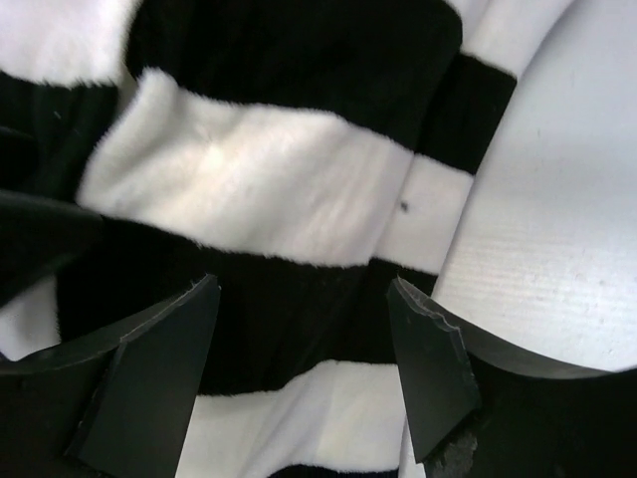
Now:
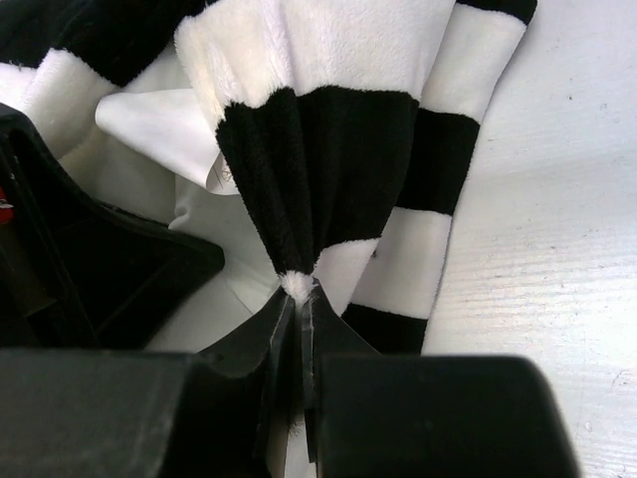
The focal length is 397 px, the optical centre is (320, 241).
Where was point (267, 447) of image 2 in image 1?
on the gripper
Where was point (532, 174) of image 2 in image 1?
[600, 207]
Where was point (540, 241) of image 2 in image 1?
[591, 278]
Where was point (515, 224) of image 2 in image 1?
[568, 254]
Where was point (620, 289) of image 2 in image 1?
out of view
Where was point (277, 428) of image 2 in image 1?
on the gripper
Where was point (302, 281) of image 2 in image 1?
moved
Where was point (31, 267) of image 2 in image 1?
moved
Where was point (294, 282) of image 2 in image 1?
moved
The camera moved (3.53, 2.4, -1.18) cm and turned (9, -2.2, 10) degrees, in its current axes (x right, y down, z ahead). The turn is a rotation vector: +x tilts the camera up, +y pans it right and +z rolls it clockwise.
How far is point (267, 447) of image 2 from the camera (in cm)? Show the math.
Same point in image 1: it moves with the camera, so can't triangulate
Depth by eye ≈ 6.6 cm
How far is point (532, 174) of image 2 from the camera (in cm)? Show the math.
Same point in image 1: (600, 207)
Lens distortion: small
With the camera's turn undone = (600, 207) rotated by (-9, 2.2, -10) degrees = (615, 219)
Disparity in x = 615 - 532 = 83 px
Pixels from centre = 615 - 320 = 295 px
Depth = (focal length * move right - pixels from centre * move ahead) / disparity = (397 * 3.53 - 295 * (-1.18)) / 83 = (1401.41 - (-348.1)) / 83 = 1749.51 / 83 = 21.1 cm
